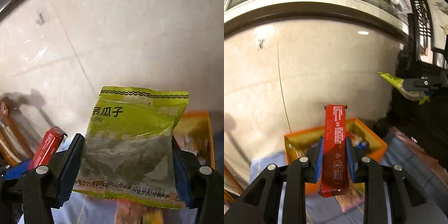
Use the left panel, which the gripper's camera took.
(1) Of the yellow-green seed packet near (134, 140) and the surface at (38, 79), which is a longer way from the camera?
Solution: Looks like the surface at (38, 79).
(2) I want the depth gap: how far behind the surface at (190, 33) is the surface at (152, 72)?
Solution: 3.7in farther.
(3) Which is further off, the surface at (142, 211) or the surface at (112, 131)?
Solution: I think the surface at (142, 211).
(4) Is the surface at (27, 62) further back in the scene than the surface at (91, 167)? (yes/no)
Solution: Yes.
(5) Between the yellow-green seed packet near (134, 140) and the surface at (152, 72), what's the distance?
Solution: I get 11.9in.
